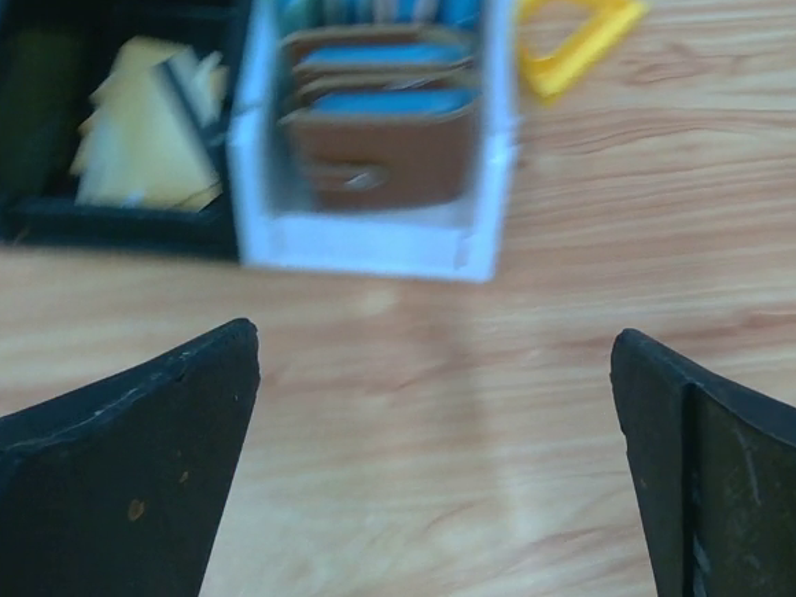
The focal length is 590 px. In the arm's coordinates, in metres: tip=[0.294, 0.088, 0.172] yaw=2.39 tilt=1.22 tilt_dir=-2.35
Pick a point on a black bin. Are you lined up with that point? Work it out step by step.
Black bin: pixel (113, 231)
Going straight down, the gripper lands at: (425, 405)
Gap right in the picture: about -0.148 m
Gap up in the picture: about 0.074 m
Picture right, in the arm's axes = (cos(yaw), sin(yaw)) = (cos(2.39), sin(2.39)) = (-0.731, 0.683)
Picture up, in the arm's axes = (-sin(yaw), cos(yaw)) = (-0.683, -0.731)
Move = gap right * picture right + gap up * picture up = -0.148 * (-0.731, 0.683) + 0.074 * (-0.683, -0.731) = (0.058, -0.155) m
New position = tip + move = (0.294, 0.088) + (0.058, -0.155) = (0.352, -0.067) m
Distance to move = sqrt(0.058^2 + (-0.155)^2) = 0.165 m
Lined up (within 0.02 m)? 0.165 >= 0.02, so no
